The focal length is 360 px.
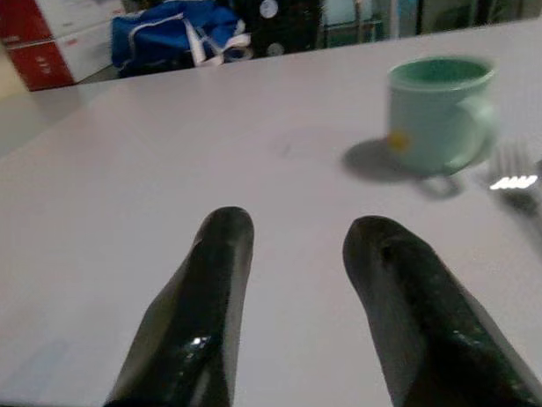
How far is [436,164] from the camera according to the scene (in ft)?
0.913

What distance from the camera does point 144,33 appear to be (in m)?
0.826

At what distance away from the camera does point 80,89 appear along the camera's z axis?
31.91 inches

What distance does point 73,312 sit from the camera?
0.244m

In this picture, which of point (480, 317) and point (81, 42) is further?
point (81, 42)

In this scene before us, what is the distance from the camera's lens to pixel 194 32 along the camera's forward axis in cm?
82.1

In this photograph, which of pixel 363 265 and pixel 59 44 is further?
pixel 59 44

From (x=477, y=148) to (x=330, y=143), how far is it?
5.41 inches

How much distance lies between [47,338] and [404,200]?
0.868 ft

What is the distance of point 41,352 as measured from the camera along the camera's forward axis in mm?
222

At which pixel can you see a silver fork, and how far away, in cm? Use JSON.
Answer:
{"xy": [513, 173], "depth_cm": 27.0}

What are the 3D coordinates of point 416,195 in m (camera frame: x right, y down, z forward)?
(0.113, -0.006, 0.275)

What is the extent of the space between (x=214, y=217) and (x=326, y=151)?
0.900 feet

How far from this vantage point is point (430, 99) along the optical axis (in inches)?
9.94

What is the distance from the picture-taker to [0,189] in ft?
1.388

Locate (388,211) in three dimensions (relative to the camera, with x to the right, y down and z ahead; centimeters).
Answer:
(8.8, 0.6, 26.5)

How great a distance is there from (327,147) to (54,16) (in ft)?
2.731

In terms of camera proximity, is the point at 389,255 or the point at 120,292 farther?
the point at 120,292
